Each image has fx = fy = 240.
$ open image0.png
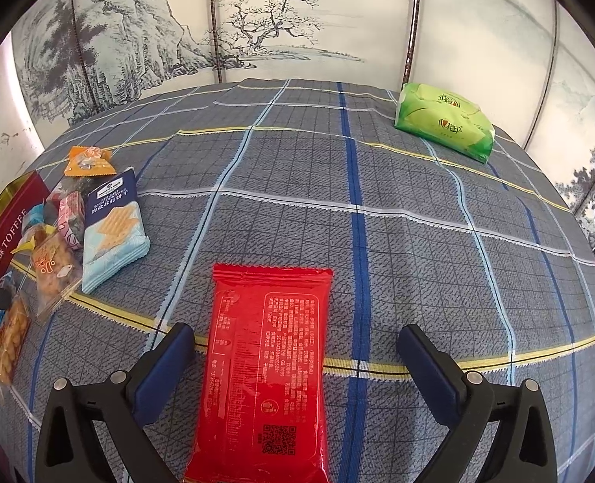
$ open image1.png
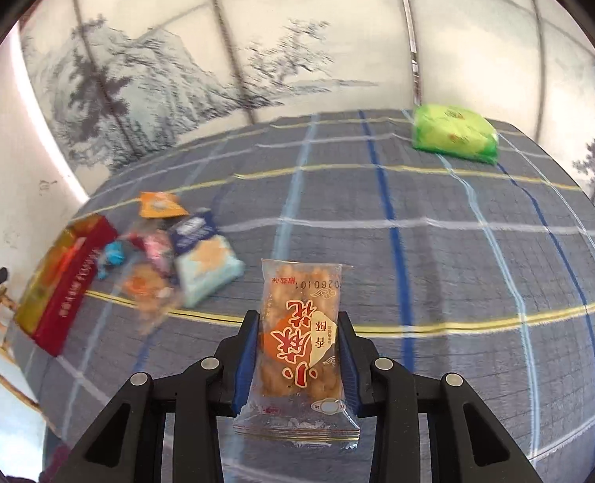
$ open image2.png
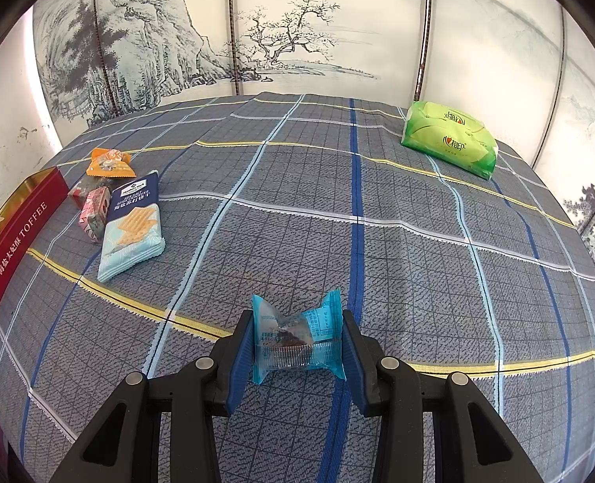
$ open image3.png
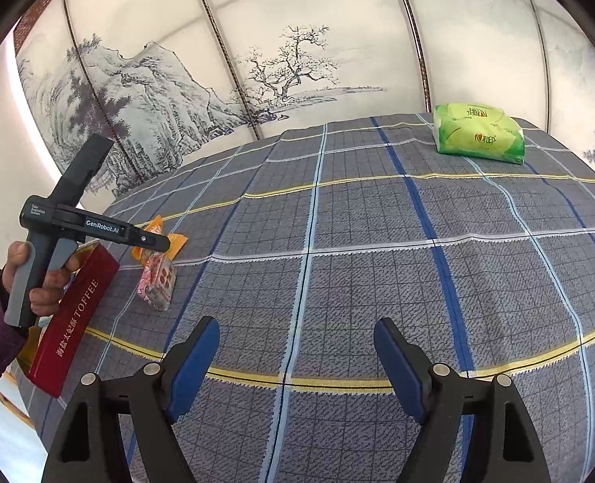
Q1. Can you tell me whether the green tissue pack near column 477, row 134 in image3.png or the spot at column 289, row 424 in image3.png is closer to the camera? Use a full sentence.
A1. The nearer to the camera, of the green tissue pack near column 477, row 134 in image3.png and the spot at column 289, row 424 in image3.png, is the spot at column 289, row 424 in image3.png.

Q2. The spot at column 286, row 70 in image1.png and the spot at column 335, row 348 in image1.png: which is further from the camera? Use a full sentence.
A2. Of the spot at column 286, row 70 in image1.png and the spot at column 335, row 348 in image1.png, the more remote from the camera is the spot at column 286, row 70 in image1.png.

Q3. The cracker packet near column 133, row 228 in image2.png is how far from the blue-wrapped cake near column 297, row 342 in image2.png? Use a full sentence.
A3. As the crow flies, the blue-wrapped cake near column 297, row 342 in image2.png to the cracker packet near column 133, row 228 in image2.png is 15.0 cm.

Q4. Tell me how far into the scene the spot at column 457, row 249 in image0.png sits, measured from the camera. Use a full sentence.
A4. The spot at column 457, row 249 in image0.png sits 14.6 cm from the camera.

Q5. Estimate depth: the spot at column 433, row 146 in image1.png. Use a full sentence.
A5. The spot at column 433, row 146 in image1.png appears at a camera distance of 29.4 cm.

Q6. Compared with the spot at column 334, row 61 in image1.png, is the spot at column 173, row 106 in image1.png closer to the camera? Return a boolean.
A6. false

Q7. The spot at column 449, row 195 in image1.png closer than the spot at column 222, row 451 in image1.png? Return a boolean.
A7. false

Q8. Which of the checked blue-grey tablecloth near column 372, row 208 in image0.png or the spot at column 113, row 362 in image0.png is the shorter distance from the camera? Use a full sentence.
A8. Measured from the camera, the closer of the checked blue-grey tablecloth near column 372, row 208 in image0.png and the spot at column 113, row 362 in image0.png is the spot at column 113, row 362 in image0.png.

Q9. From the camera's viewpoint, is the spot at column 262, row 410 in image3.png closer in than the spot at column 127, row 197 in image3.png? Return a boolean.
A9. true

